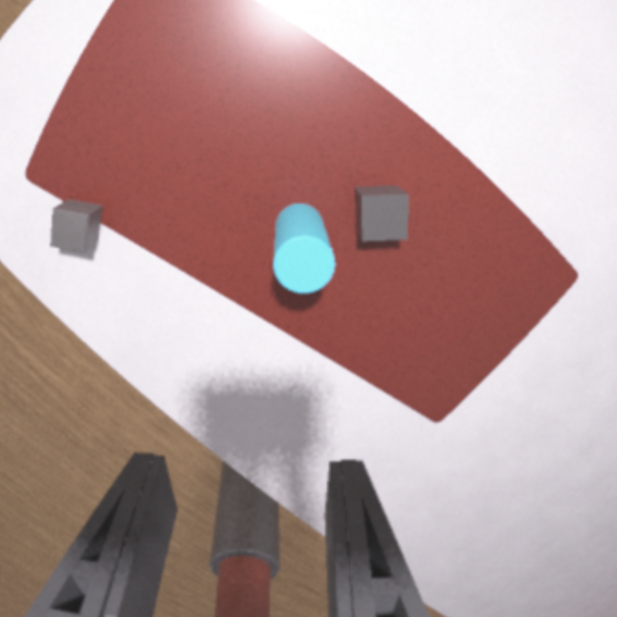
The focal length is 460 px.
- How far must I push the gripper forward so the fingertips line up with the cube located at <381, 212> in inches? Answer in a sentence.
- Measured along the approach axis, the fingertips are short of the cube located at <381, 212> by 9.4 inches.
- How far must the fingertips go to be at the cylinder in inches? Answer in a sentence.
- From the end effector fingertips to the cylinder it is 7.3 inches.
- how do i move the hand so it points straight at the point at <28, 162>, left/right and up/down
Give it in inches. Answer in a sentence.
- You point straight at the point at <28, 162> after moving 7.9 inches left and 1.8 inches up.
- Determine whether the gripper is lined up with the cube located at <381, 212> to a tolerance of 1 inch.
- No
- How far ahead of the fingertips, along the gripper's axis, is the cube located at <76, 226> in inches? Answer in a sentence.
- Only counting the approach direction, the cube located at <76, 226> is forward of the fingertip plane by 9.2 inches.
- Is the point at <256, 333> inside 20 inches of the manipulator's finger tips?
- Yes
